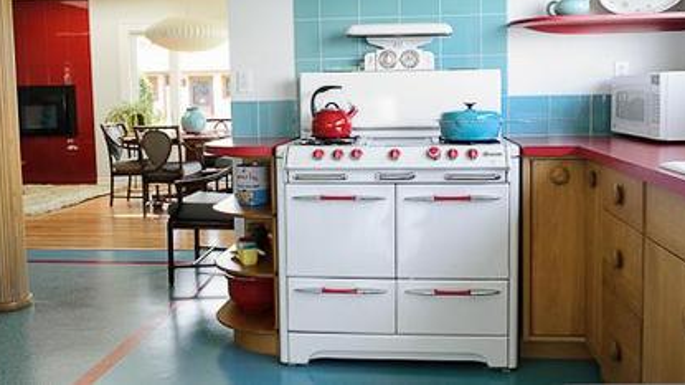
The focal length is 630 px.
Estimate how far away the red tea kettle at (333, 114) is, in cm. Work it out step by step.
Endpoints: (334, 85), (334, 140)
Actual size ≈ 22.2 cm
Apparent size = 140 − 85 = 55 px
Distance = focal length × actual size / apparent size = 630 × 22.2 / 55 = 254.3 cm
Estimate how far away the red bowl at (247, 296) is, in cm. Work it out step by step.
Endpoints: (228, 293), (274, 293)
Actual size ≈ 19.0 cm
Apparent size = 274 − 228 = 46 px
Distance = focal length × actual size / apparent size = 630 × 19.0 / 46 = 260.2 cm
